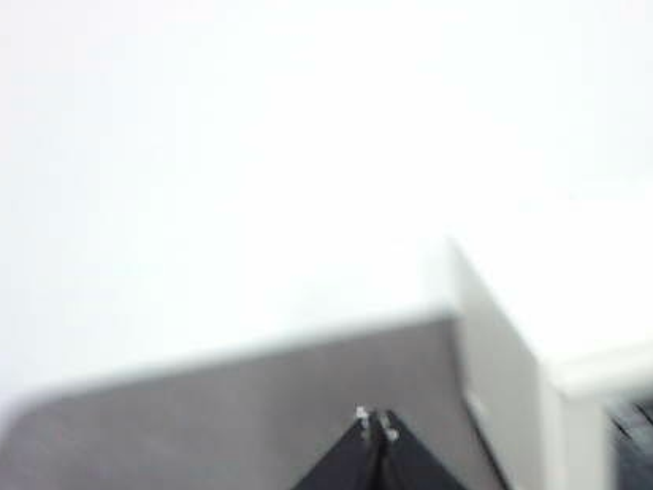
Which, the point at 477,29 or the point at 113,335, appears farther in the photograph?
the point at 113,335

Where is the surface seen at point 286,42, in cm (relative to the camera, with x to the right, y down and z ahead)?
(-4.0, -20.4, 74.7)

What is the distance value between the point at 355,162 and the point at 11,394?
1.567 ft

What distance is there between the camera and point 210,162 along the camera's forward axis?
0.784 metres

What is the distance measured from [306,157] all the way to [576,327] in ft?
1.425

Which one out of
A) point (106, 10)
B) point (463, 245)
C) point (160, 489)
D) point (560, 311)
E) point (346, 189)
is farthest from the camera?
point (346, 189)

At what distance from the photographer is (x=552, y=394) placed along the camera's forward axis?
41.5cm

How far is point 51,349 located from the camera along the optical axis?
2.754 ft

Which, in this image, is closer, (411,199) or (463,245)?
(463,245)

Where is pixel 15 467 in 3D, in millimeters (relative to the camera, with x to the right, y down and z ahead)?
(-311, 223, 737)

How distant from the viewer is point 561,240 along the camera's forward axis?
52.5 cm

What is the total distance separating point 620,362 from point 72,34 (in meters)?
0.591

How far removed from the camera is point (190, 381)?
0.830 meters

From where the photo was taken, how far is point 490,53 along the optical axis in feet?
2.521

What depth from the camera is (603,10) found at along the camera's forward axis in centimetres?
76.3

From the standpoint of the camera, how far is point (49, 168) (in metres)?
0.772

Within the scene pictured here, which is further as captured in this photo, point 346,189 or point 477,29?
point 346,189

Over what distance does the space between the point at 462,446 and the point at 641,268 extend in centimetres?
25.5

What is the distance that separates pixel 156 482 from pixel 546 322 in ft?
1.363

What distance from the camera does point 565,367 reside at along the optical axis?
40.4 cm

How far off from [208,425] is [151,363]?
0.153 m

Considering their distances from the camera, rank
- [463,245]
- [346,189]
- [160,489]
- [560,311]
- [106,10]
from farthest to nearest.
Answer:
[346,189]
[106,10]
[160,489]
[463,245]
[560,311]

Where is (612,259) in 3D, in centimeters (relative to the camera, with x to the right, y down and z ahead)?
(19.8, 1.0, 48.7)
